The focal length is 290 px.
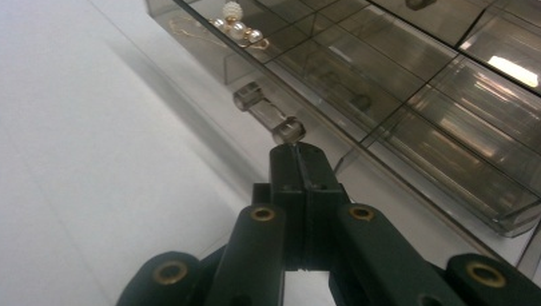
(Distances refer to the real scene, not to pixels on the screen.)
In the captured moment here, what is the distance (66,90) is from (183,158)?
90 millimetres

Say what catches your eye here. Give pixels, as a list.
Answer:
- pulled-out drawer (414, 124)

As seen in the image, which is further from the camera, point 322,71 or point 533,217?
point 322,71

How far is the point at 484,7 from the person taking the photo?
4.49 inches

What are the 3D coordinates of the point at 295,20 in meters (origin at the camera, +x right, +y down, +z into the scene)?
(0.016, -0.085, 0.186)

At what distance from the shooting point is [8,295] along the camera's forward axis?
114mm

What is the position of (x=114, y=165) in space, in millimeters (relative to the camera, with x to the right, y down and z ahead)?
(-82, 6, 152)

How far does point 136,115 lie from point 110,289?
9.6 cm

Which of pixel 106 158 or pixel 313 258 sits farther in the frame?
pixel 106 158

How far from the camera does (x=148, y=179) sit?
0.150 m

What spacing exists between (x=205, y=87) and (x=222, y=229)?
0.098 m

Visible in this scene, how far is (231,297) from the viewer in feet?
0.158

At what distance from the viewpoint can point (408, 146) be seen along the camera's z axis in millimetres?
173

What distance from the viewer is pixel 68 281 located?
12.0 cm

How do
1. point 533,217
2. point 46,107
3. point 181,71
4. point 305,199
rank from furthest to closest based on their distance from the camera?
point 181,71
point 46,107
point 533,217
point 305,199

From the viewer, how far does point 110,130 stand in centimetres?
16.4

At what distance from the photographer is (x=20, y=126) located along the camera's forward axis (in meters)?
0.157

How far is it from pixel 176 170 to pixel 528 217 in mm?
177
